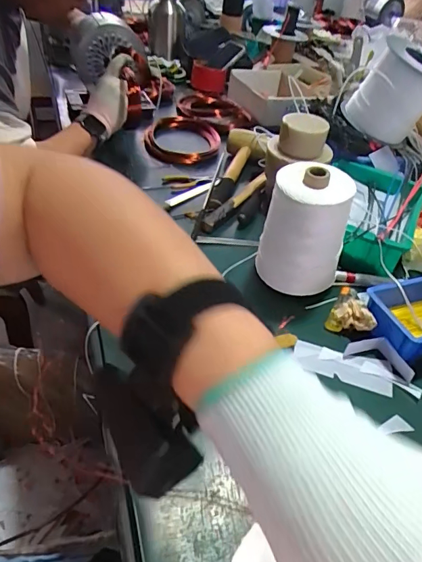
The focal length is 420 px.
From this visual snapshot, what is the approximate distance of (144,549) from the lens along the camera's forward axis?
0.350 m

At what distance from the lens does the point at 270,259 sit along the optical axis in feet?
2.009

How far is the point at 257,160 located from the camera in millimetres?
900

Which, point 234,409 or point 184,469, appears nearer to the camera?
point 234,409

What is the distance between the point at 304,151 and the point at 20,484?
92.9 cm

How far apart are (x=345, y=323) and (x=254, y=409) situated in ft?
1.439

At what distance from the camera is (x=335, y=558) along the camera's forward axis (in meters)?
0.133

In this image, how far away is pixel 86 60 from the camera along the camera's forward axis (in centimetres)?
91.7

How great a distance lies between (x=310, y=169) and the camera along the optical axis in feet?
1.752

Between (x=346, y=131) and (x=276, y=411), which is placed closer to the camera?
(x=276, y=411)

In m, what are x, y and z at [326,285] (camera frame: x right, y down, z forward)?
(0.168, 0.006, 0.616)

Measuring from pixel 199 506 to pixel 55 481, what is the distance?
740 millimetres

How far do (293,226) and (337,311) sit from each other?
0.441 feet

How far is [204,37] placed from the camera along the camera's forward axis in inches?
51.92

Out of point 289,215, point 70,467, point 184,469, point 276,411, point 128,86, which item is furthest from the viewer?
point 70,467

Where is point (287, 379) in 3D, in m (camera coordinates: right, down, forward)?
(0.030, 0.039, 0.167)

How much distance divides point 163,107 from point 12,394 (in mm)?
763

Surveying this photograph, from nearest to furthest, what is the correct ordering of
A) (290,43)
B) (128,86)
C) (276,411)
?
(276,411), (128,86), (290,43)

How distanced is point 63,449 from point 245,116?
3.087 ft

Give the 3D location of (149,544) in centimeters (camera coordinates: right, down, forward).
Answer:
(-5.1, 21.9, 35.2)

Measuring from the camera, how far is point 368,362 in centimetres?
53.3

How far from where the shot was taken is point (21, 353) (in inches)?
33.14

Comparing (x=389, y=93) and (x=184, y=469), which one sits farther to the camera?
(x=389, y=93)
